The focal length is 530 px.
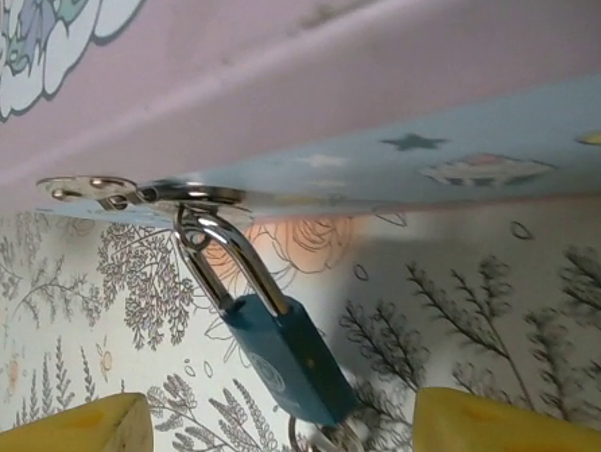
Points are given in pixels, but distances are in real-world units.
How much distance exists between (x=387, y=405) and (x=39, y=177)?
8.1 cm

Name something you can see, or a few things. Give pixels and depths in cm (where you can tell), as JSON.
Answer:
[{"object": "metal hasp", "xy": [144, 192], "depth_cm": 8.7}, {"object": "thin metal ring", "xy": [322, 441]}]

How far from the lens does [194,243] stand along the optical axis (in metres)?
0.101

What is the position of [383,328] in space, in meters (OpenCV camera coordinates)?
(0.018, 0.022, 0.116)

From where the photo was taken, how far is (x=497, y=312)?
9.8 cm

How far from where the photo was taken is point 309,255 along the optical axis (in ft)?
0.442

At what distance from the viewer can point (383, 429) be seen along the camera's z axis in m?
0.113

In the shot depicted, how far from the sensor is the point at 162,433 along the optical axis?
17.4 cm

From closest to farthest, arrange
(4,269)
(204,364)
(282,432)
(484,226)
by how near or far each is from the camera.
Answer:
(484,226), (282,432), (204,364), (4,269)

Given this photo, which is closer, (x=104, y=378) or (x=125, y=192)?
(x=125, y=192)

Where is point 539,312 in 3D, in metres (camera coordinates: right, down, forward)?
(0.041, 0.015, 0.093)

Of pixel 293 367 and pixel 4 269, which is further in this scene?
pixel 4 269

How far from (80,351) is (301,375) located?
0.542 feet

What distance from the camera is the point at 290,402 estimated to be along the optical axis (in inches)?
4.37

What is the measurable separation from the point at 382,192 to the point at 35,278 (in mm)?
258

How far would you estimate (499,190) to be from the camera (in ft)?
0.285

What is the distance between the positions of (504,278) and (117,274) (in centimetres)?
16.0

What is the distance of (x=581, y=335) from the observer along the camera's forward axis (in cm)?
8.7
